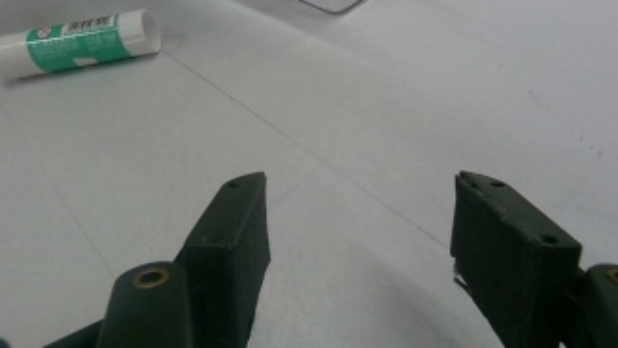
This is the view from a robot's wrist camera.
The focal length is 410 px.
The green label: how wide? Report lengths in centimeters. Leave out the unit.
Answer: 2.3
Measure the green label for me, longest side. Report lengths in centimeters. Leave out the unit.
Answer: 5.5
